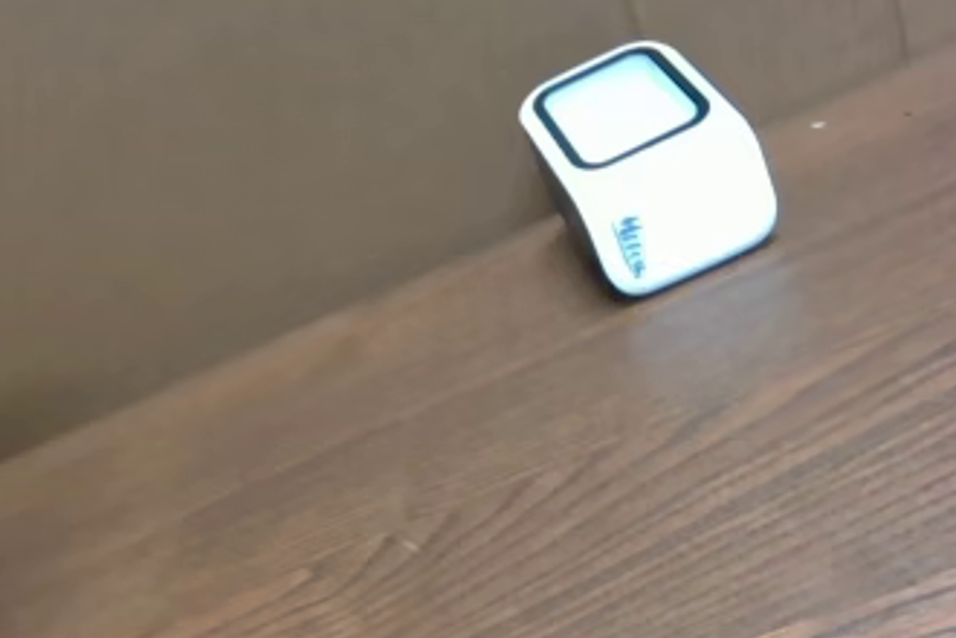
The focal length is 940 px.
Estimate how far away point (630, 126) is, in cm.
47.0
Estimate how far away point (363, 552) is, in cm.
40.4
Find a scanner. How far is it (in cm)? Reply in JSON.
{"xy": [650, 166], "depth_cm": 44.9}
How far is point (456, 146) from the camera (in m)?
0.593
